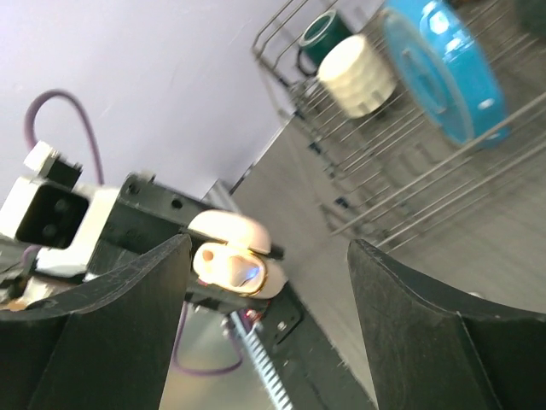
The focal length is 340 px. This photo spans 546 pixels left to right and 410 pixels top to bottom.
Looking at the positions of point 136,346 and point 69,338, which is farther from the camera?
point 136,346

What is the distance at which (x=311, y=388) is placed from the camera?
45.4cm

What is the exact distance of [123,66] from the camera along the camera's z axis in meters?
0.577

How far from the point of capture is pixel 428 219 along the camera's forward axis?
1.442ft

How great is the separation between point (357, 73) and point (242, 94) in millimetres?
302

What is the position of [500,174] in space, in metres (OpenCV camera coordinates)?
(0.275, -0.036, 0.403)

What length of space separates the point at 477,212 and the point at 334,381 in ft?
0.924

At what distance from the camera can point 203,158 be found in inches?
29.19

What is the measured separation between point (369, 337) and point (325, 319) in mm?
388

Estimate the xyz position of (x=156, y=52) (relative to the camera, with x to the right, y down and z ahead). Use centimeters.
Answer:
(-20.9, -26.9, 58.7)

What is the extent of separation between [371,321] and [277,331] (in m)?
0.437

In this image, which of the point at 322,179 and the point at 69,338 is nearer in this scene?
the point at 69,338

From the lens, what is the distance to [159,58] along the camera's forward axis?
1.951 ft

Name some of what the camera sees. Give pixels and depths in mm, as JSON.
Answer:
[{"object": "case", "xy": [232, 263], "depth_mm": 171}]

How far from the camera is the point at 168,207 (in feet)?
0.735

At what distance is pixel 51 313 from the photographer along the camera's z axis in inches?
2.45

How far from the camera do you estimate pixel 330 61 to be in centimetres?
48.9

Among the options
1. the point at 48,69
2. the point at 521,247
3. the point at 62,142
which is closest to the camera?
the point at 521,247
